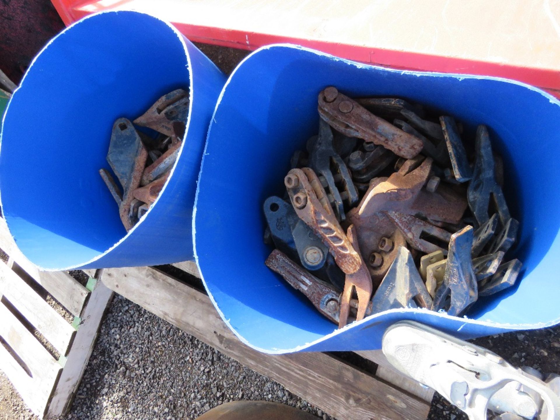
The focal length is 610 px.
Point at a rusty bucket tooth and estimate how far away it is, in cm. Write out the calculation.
Location: (127, 165)
Edge pixels: (125, 118), (129, 229)
Size in the image = √((129 - 125)² + (229 - 118)²) = 111 px
Physical size ≈ 25.0 cm
Depth = focal length · physical size / size in the image = 610 · 25.0 / 111 = 137.4 cm
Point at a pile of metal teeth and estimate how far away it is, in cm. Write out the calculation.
Location: (391, 212)
Edge pixels: (268, 199), (517, 230)
Size in the image = √((517 - 268)² + (230 - 199)²) = 251 px
Physical size ≈ 45.9 cm
Depth = focal length · physical size / size in the image = 610 · 45.9 / 251 = 111.5 cm
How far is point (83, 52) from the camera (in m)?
1.224
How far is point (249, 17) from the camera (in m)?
1.228
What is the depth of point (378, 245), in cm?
116.0
